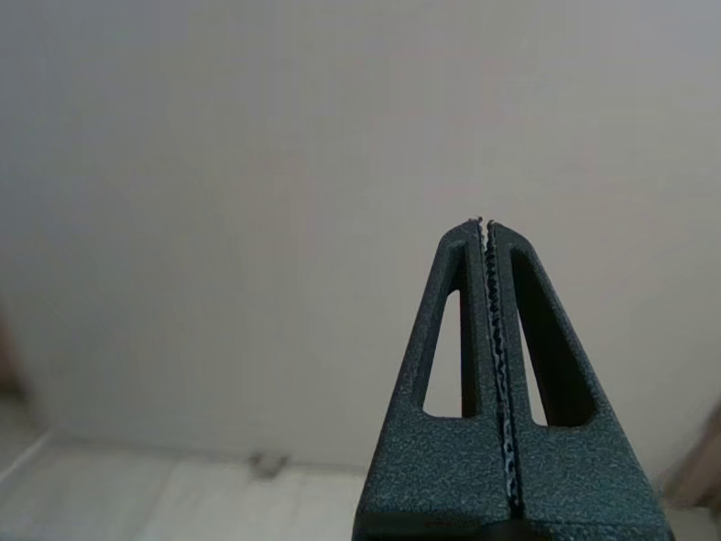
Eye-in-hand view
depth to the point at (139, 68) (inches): 21.4
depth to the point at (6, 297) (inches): 29.4
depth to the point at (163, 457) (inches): 35.4
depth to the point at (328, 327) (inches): 27.6
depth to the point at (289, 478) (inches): 34.3
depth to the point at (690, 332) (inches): 24.9
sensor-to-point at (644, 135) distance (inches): 19.6
